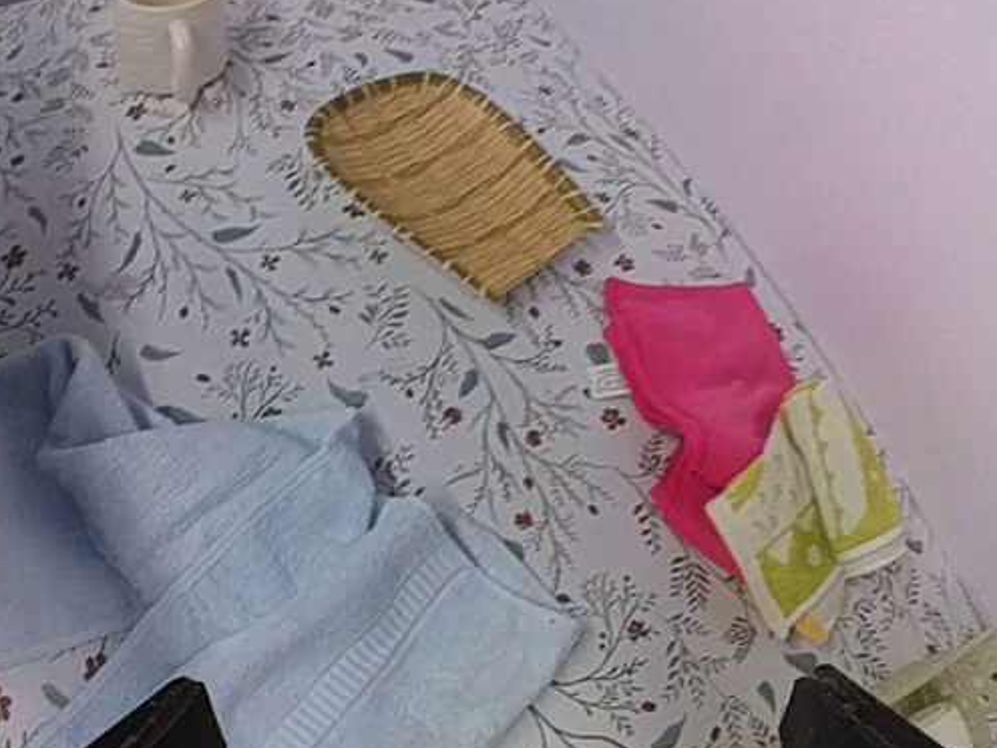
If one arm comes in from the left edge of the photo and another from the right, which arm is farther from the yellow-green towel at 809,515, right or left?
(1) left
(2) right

(1)

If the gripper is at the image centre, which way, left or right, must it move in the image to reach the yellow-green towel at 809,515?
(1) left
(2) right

(2)

